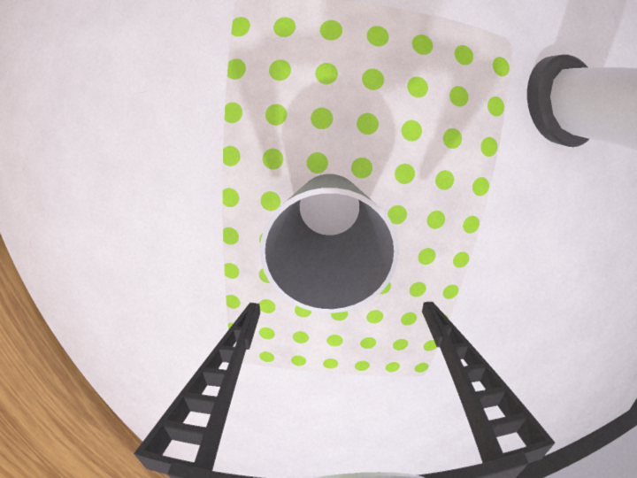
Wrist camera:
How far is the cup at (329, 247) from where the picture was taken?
26.4 centimetres
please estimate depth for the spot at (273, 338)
33.8 centimetres
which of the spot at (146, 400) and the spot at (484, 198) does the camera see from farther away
The spot at (146, 400)
